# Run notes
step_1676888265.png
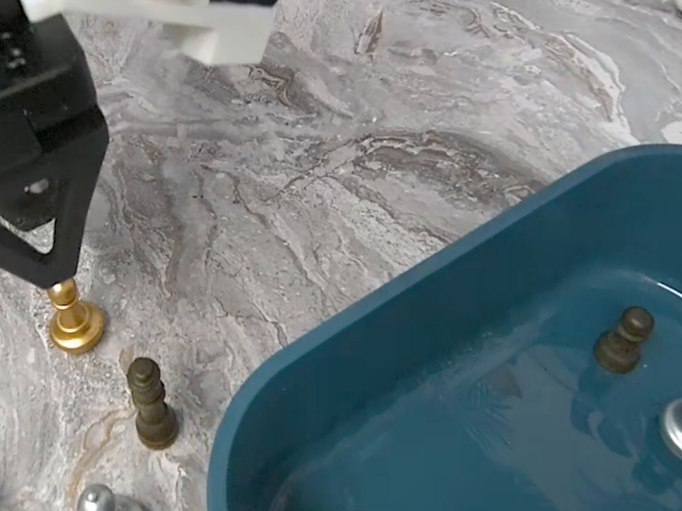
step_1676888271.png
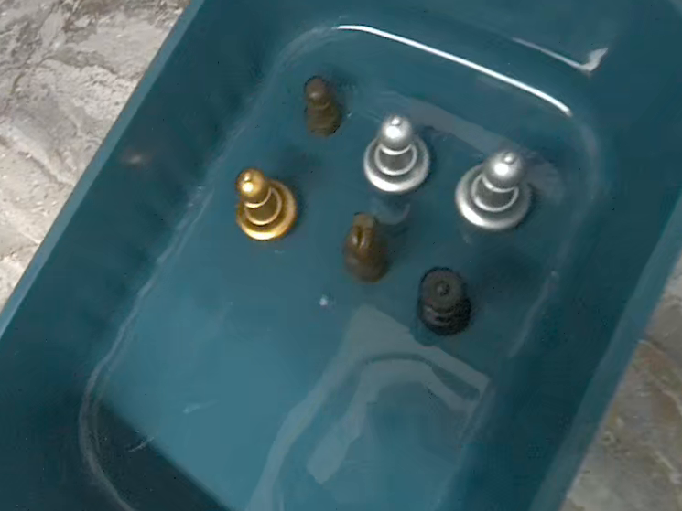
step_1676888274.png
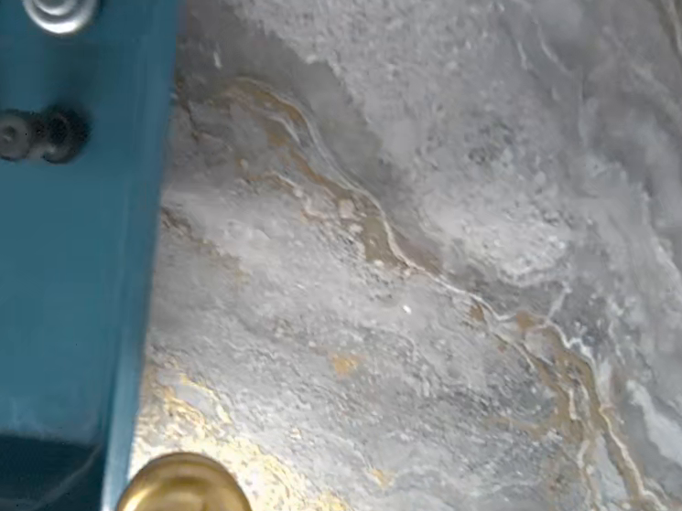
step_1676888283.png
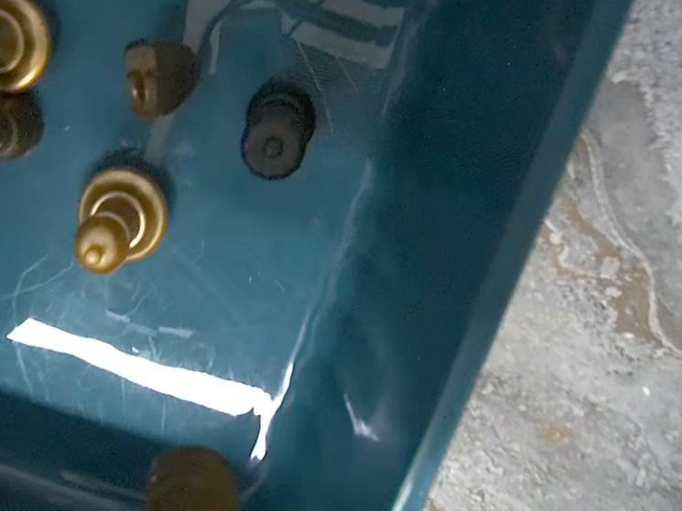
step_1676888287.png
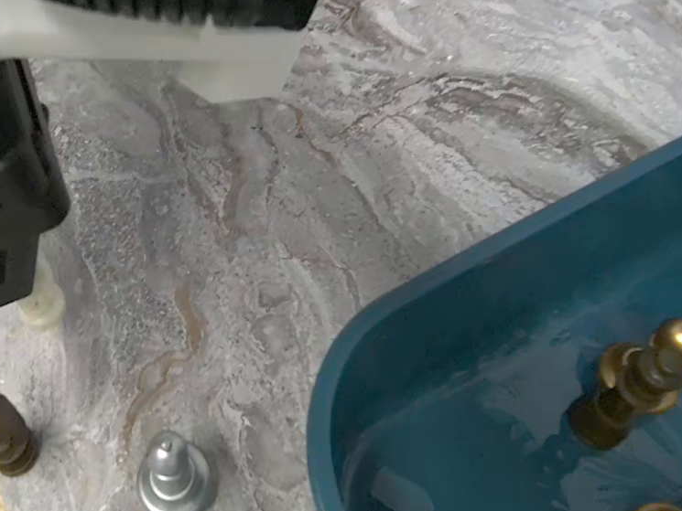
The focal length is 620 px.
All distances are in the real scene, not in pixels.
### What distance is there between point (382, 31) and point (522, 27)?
~0.078 m

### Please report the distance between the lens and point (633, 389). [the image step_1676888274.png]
Around 0.237 m.

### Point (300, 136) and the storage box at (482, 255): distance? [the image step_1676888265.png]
Somewhere around 0.154 m.

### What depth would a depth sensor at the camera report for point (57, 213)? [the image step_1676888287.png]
The camera is 0.106 m from point (57, 213).

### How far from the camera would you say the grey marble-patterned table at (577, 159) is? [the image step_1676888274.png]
Its depth is about 0.225 m.

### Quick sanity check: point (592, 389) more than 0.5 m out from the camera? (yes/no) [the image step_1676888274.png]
No

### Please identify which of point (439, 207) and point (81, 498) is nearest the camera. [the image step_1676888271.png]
Point (81, 498) is closer.

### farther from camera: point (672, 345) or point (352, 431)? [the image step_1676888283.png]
Point (672, 345) is the farther one.

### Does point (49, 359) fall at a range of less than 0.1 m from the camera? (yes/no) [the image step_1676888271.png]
No

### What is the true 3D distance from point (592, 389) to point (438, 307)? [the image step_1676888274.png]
They're about 0.057 m apart.

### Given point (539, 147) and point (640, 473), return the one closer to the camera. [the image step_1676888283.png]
Point (539, 147), it seems.

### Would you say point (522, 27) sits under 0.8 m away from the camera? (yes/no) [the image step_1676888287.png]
Yes

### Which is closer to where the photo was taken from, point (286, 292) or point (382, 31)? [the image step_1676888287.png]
Point (286, 292) is nearer the lens.

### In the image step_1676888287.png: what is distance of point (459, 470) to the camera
Depth: 0.228 m.

